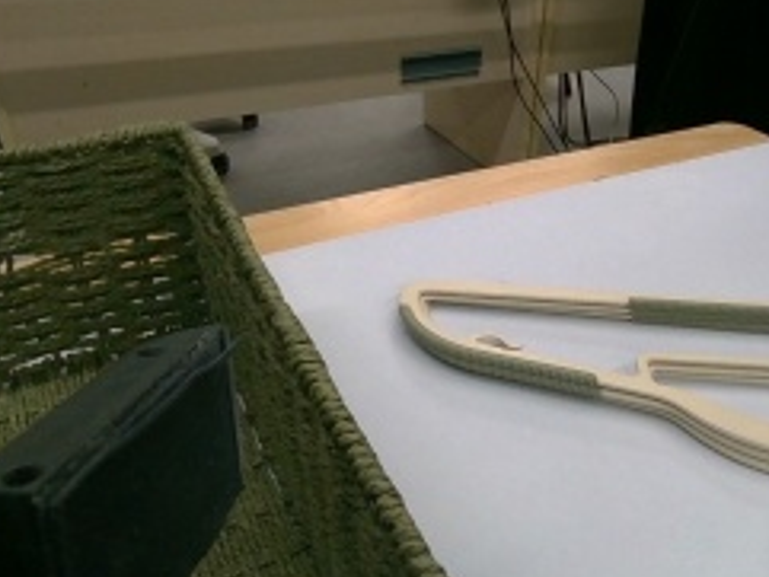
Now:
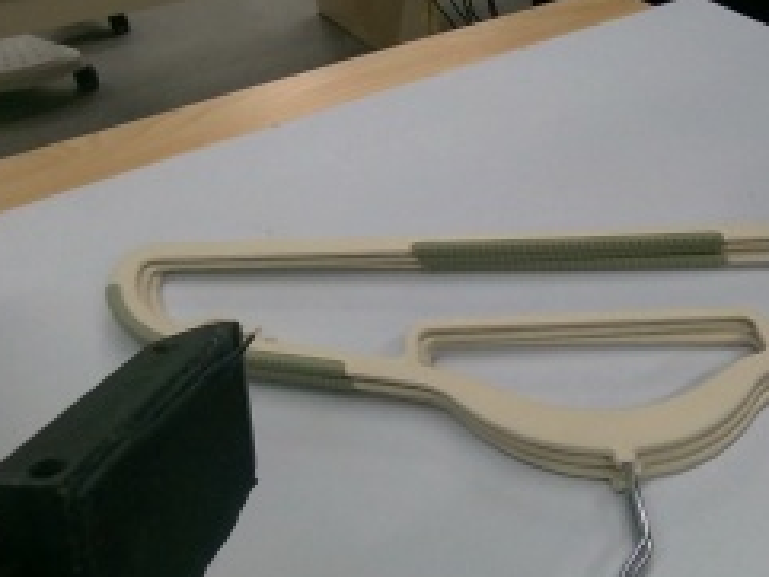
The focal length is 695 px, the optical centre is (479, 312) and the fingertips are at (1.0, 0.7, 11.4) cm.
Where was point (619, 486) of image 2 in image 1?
out of view
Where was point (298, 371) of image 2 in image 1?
[557, 378]
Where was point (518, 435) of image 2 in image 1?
[740, 438]
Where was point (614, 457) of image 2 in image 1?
out of view
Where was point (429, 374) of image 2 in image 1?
[660, 389]
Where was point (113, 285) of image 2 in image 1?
[403, 306]
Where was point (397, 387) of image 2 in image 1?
[635, 397]
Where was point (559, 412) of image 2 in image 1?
[766, 427]
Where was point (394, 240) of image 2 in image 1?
[610, 294]
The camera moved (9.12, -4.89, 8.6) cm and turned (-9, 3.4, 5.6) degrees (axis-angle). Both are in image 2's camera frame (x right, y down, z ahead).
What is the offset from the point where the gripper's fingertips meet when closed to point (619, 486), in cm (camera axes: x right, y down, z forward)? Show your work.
Match in image 1: out of view, so can't triangulate
Estimated depth ~ 25.1 cm
Right of the camera = (x - centre x) * depth / focal length = (619 - 479) * 25.1 / 695 = 5.1 cm
Down from the camera = (y - centre y) * depth / focal length = (486 - 312) * 25.1 / 695 = 6.3 cm
From the fingertips = (right, down, depth) - fingertips = (5.1, 6.3, 25.1) - (1.0, 0.7, 11.4) = (4.1, 5.6, 13.7) cm
Between the fingers? no
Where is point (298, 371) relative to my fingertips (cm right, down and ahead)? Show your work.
Match in image 1: (557, 378)
Lens distortion: small
With the camera's turn undone = (557, 378) rotated by (9, -3.4, -5.6) degrees = (516, 263)
Disparity in x = 516 - 298 = 218 px
Pixels from centre = 516 - 479 = 37 px
Depth = (focal length * move right - pixels from centre * move ahead) / disparity = (695 * 9.12 - 37 * 8.6) / 218 = (6338.4 - 318.2) / 218 = 6020.2 / 218 = 27.6 cm
Right of the camera = (x - centre x) * depth / focal length = (298 - 479) * 27.6 / 695 = -7.2 cm
Down from the camera = (y - centre y) * depth / focal length = (371 - 312) * 27.6 / 695 = 2.3 cm
From the fingertips = (right, down, depth) - fingertips = (-7.2, 2.3, 27.6) - (1.0, 0.7, 11.4) = (-8.2, 1.6, 16.2) cm
Between the fingers? no
